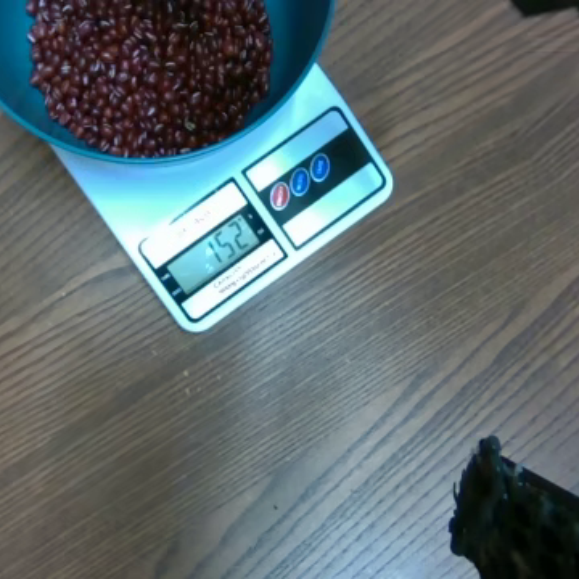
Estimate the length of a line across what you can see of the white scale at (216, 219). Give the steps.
True size ≈ 15.2 cm
Edge pixels: (122, 246), (337, 94)
Size in pixels = √((337 - 122)² + (246 - 94)²) = 263 px
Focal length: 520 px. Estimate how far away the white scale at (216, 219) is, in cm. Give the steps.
Depth = focal length × true size / size in pixels = 520 × 15.2 / 263 = 30.1 cm
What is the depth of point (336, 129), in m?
0.303
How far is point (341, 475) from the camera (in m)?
0.316
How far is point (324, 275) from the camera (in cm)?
32.0
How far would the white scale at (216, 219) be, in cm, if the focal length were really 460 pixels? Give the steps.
Depth = focal length × true size / size in pixels = 460 × 15.2 / 263 = 26.6 cm
